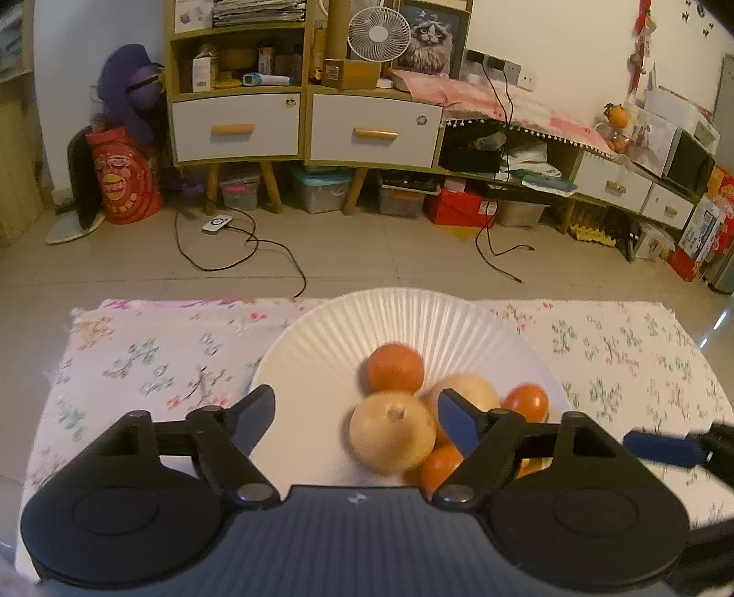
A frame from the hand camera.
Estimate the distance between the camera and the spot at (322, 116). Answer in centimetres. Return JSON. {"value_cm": 80.2}
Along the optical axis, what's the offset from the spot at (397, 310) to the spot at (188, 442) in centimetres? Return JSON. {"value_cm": -17.2}
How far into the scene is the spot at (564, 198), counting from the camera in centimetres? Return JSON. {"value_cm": 110.2}
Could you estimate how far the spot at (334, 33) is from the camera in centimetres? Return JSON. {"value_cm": 72.4}
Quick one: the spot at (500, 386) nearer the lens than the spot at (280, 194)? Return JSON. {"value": true}
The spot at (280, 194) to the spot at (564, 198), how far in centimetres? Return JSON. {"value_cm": 106.5}
